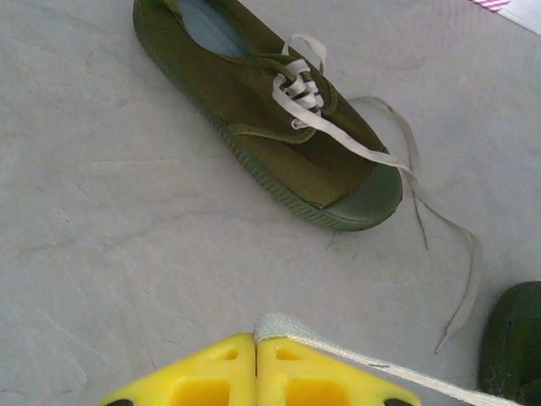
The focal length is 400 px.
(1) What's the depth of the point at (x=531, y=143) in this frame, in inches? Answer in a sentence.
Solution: The depth of the point at (x=531, y=143) is 18.6 inches.
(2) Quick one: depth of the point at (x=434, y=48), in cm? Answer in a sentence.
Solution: In this image, the depth of the point at (x=434, y=48) is roughly 45.6 centimetres.
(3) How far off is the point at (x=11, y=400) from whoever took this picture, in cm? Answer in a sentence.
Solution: From where the picture was taken, the point at (x=11, y=400) is about 22.6 centimetres away.
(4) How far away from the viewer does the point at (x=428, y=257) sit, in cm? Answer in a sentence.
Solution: In camera coordinates, the point at (x=428, y=257) has a depth of 36.9 centimetres.
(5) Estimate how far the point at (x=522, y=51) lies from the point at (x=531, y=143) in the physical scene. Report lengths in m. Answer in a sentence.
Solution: The vector from the point at (x=531, y=143) to the point at (x=522, y=51) has a length of 0.131 metres.
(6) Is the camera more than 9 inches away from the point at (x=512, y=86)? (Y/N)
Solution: Y.
